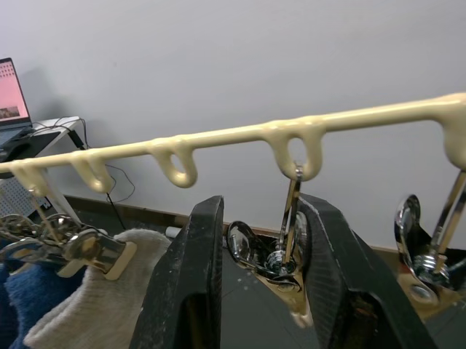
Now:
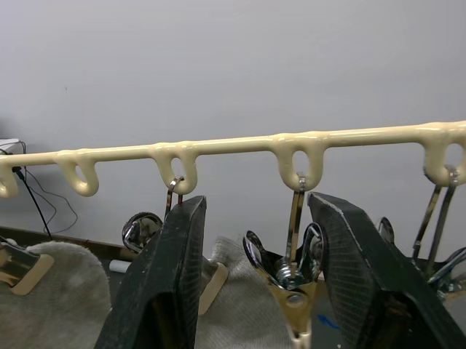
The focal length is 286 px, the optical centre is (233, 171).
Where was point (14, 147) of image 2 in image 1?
[75, 124]
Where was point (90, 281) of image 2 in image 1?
hidden
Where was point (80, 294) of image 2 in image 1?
hidden
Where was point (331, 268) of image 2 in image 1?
on the gripper
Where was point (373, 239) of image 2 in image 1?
on the gripper
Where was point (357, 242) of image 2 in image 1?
on the gripper
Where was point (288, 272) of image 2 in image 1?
moved
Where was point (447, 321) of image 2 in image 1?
on the gripper
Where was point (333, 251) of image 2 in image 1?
on the gripper
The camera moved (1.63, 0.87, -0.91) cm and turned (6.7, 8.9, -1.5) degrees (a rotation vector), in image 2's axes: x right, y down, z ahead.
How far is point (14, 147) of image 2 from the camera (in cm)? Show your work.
Match in image 1: (75, 124)
Lens distortion: small
Without the rotation = (75, 124) rotated by (-6.7, -8.9, 1.5) degrees = (15, 150)
Shift in y = 150 - 147 = 3 px, too small to triangulate
Depth by eye ≈ 86.0 cm
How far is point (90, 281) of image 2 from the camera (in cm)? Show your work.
Match in image 1: hidden, so can't triangulate
Depth by eye ≈ 15.5 cm
